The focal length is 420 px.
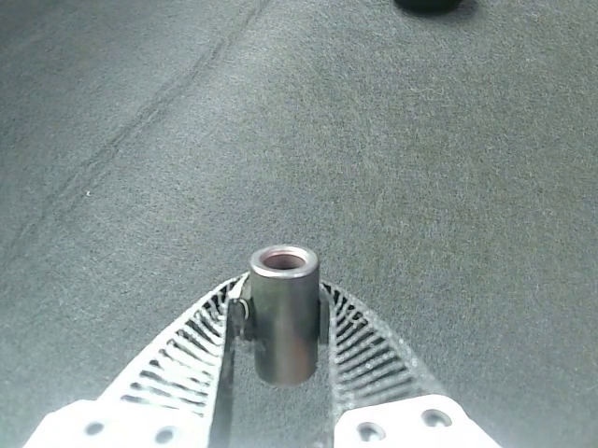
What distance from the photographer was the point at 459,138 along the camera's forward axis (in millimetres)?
251

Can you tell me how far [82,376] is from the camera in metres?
0.20

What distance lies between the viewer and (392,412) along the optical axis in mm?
80

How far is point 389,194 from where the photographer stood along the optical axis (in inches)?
9.25

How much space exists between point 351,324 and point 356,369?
1.7 cm

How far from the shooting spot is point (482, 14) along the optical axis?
0.999 ft

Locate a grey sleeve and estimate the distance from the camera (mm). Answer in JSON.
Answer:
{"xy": [283, 317], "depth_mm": 122}

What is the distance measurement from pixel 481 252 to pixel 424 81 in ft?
0.39

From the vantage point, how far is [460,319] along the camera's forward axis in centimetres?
19.9

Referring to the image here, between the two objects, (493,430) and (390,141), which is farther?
(390,141)

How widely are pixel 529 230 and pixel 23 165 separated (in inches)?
11.53

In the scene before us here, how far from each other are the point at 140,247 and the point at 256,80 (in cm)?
13.4

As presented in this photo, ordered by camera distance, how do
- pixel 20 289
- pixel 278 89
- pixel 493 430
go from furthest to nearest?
pixel 278 89 → pixel 20 289 → pixel 493 430

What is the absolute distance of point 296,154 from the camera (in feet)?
0.83

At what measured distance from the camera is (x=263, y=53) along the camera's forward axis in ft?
0.97

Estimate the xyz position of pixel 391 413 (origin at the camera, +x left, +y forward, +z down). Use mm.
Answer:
(-18, 80, 37)

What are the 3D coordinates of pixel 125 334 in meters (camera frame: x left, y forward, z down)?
(0.082, 0.205, 0.056)

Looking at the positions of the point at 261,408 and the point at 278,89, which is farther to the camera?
the point at 278,89
